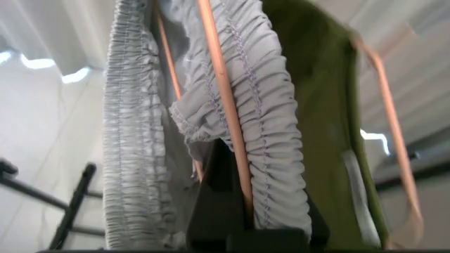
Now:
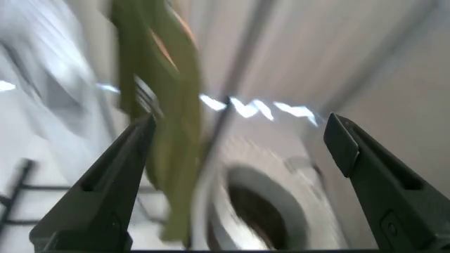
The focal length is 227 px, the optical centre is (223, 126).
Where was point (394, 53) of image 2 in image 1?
out of view
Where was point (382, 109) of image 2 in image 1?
out of view
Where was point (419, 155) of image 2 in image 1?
out of view
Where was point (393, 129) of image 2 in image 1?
out of view
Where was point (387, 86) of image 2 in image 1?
out of view
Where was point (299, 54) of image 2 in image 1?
[391, 74]
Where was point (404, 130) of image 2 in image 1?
out of view
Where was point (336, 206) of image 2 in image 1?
out of view
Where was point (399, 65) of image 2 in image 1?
out of view
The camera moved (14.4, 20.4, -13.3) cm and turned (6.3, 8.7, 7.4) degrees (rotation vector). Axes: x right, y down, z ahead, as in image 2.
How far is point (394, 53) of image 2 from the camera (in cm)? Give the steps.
In image 1: out of view, so can't triangulate
Estimated depth ≈ 131.7 cm
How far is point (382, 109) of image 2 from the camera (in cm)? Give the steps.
In image 1: out of view, so can't triangulate
Estimated depth ≈ 119.8 cm
